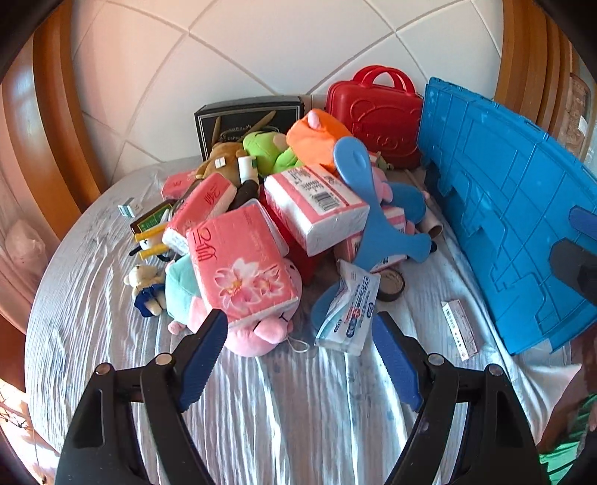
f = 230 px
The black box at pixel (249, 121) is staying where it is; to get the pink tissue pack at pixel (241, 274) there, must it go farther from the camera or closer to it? farther
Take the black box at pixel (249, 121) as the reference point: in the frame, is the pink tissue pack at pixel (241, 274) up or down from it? down
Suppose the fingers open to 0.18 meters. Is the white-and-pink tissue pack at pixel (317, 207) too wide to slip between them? No.
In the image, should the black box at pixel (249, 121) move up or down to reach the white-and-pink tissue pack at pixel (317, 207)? down
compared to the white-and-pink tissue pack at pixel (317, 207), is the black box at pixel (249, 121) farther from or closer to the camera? farther
